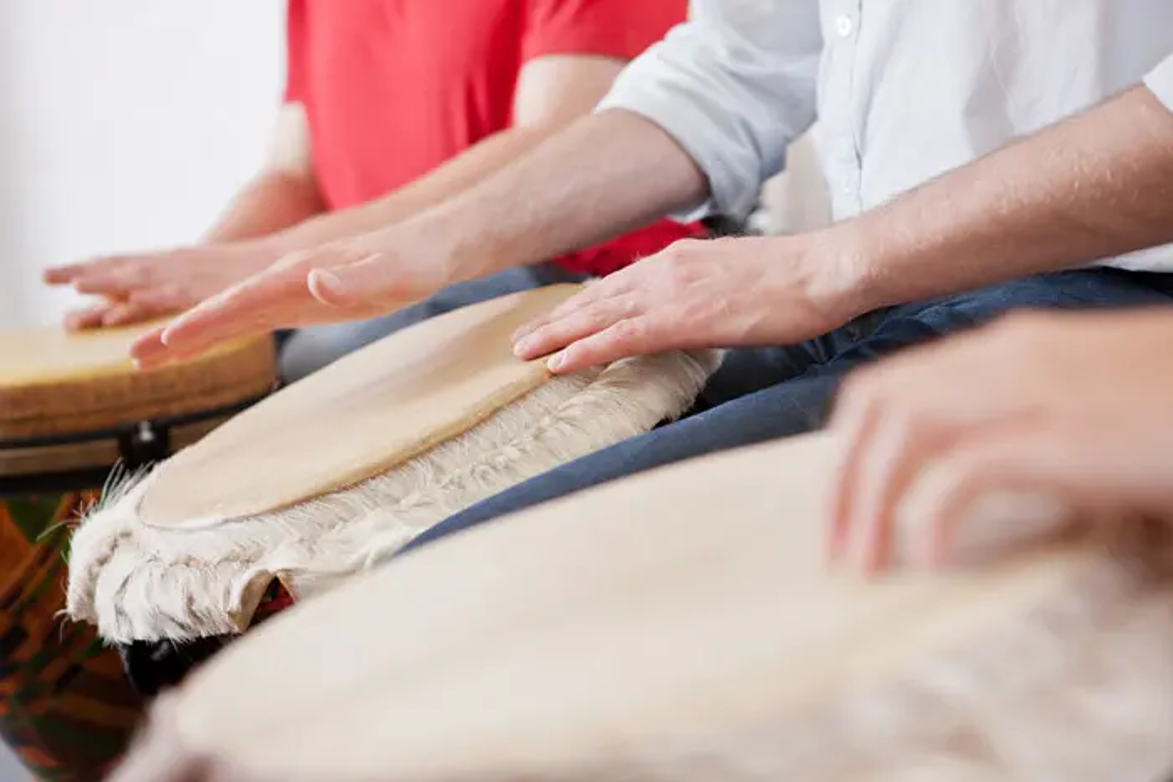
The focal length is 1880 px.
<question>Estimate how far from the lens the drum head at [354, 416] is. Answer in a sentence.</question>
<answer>The camera is 104.6 cm from the drum head at [354, 416].</answer>
